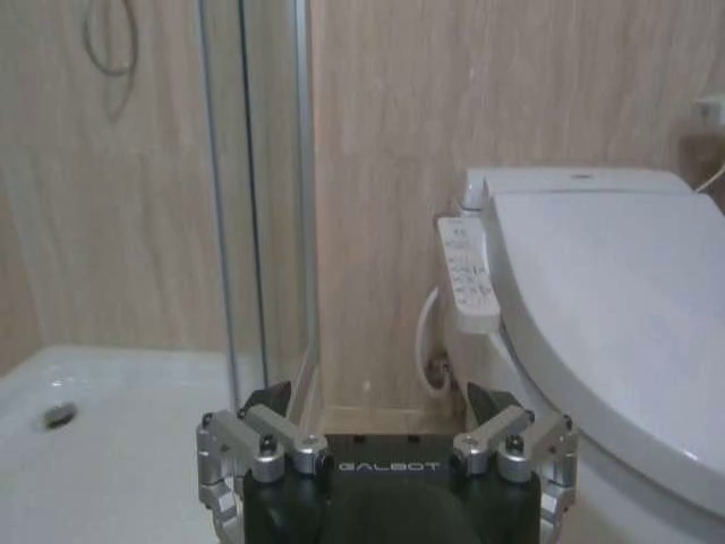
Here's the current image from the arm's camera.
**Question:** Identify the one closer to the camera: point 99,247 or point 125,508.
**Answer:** point 125,508

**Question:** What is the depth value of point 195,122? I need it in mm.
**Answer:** roughly 995 millimeters

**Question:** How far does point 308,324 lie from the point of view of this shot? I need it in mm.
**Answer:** roughly 1088 millimeters

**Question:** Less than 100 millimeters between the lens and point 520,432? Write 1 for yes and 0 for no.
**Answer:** 0

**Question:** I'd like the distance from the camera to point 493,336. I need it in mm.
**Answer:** roughly 629 millimeters

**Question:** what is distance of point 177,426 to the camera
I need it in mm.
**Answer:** roughly 907 millimeters

